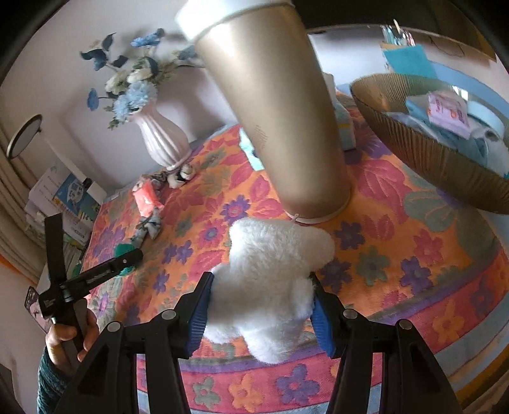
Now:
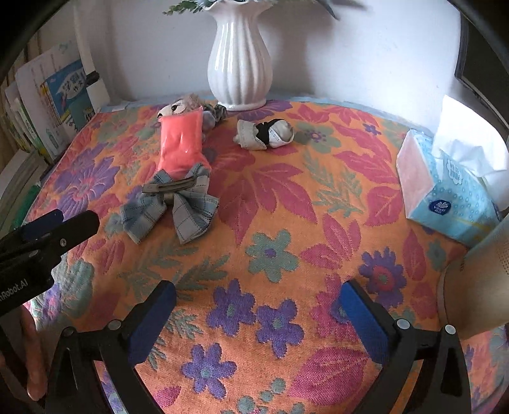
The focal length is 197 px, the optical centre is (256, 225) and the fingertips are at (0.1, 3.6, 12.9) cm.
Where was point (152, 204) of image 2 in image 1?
[141, 231]
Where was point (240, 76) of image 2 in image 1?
[164, 149]
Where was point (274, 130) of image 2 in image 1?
[182, 172]
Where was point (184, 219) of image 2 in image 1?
[152, 231]
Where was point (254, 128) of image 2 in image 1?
[175, 176]
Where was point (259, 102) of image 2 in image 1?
[186, 155]
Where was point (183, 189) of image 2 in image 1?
[149, 219]
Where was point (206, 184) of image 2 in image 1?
[158, 212]
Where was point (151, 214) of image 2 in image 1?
[141, 235]
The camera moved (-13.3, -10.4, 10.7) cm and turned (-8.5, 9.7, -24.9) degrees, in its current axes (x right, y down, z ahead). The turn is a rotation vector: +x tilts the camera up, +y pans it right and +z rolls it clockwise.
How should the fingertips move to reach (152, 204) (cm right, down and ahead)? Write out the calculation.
Same point in image 1: (141, 231)
Lens distortion: too large to triangulate
Depth by eye ≈ 13.5 cm
Right of the camera ≈ -7.9 cm
Down from the camera ≈ -1.6 cm
From the fingertips = (right, down, depth) − fingertips = (-7.9, -1.6, 13.5) − (0.1, 3.6, 12.9) = (-8.0, -5.2, 0.6) cm
Would the fingertips close on that exact spot? no
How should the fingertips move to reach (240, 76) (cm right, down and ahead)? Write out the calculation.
Same point in image 1: (164, 149)
Lens distortion: too large to triangulate
Depth by eye ≈ 19.4 cm
Right of the camera ≈ -2.0 cm
Down from the camera ≈ -18.8 cm
From the fingertips = (right, down, depth) − fingertips = (-2.0, -18.8, 19.4) − (0.1, 3.6, 12.9) = (-2.1, -22.4, 6.5) cm
Would the fingertips close on that exact spot? no
